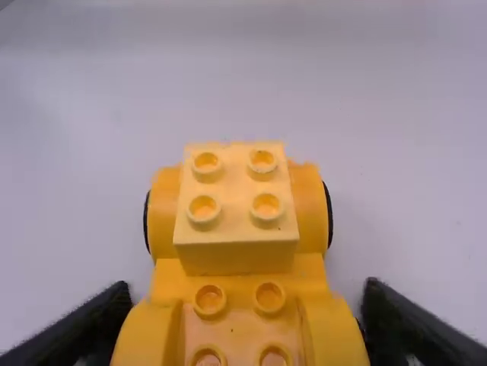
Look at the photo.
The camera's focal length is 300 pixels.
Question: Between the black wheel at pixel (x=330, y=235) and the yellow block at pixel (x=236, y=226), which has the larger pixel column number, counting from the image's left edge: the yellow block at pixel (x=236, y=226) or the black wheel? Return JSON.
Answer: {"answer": "the black wheel"}

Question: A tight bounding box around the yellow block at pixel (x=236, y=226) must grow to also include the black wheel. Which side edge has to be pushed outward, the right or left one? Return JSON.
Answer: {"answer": "right"}

